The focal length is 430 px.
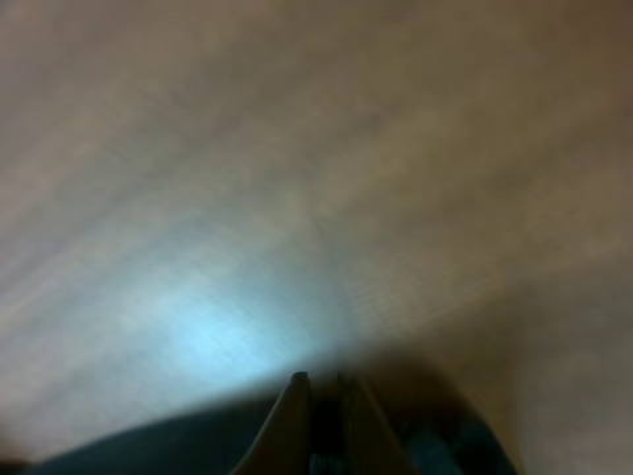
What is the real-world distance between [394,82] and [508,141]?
63mm

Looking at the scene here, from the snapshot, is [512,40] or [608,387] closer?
[608,387]

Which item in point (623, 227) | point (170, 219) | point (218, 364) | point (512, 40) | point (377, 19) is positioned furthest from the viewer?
point (170, 219)

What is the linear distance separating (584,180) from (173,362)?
0.245 m

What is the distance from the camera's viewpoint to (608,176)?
16.7cm

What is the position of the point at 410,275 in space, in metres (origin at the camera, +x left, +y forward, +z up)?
(-0.045, 0.203, -0.018)

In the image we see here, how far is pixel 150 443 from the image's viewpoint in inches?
10.89

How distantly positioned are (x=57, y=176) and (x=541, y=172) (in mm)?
331

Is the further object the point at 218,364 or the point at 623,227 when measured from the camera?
the point at 218,364

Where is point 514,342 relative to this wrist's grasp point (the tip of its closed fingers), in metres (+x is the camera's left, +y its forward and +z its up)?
(-0.082, 0.086, -0.011)

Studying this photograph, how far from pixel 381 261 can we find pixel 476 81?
9.5 cm

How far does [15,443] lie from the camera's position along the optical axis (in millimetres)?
344

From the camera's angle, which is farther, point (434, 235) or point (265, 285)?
point (265, 285)

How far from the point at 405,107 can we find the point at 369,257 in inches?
2.99

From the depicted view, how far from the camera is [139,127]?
0.292 metres

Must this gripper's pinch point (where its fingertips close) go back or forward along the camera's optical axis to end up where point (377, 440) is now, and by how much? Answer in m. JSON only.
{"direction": "back", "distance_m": 0.032}

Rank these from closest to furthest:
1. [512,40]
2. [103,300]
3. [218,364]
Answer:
[512,40]
[218,364]
[103,300]

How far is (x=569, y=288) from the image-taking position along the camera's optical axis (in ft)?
0.565

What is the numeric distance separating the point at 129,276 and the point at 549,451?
10.19 inches

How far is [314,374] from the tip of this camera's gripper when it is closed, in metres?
0.135

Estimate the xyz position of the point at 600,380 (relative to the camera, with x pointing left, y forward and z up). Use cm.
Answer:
(-11.4, 16.6, -5.7)

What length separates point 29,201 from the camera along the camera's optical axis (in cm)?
34.7

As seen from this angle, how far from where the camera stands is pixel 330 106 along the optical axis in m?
0.226

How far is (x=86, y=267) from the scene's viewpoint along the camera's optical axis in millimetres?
312

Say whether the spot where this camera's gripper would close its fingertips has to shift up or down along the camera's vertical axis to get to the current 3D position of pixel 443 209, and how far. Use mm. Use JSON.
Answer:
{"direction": "up", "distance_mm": 48}

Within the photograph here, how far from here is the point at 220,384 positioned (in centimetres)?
25.3

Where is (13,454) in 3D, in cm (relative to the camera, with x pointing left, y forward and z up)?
(23.8, 34.4, -17.1)
